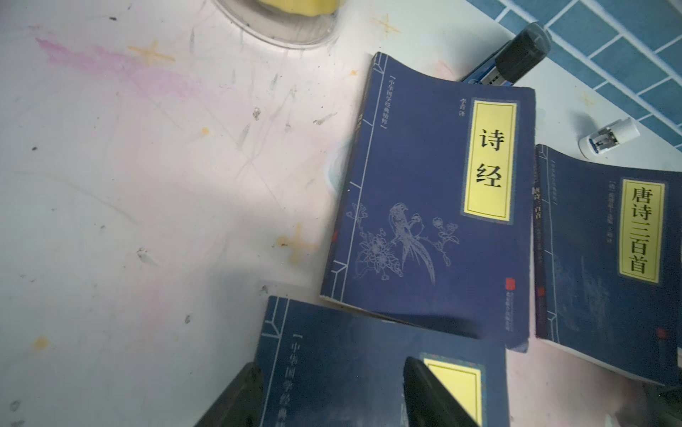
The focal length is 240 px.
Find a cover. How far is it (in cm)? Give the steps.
Location: (429, 252)
Opposite edges: (346, 177), (530, 220)
Apparent size = sqrt((530 - 346)^2 + (220 - 177)^2) = 189 px
Actual size: about 12.9 cm
Distance = focal length * actual size / apparent size = 240 * 12.9 / 189 = 16.4 cm
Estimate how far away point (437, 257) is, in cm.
15.5
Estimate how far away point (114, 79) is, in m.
0.130
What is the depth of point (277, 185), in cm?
14.6
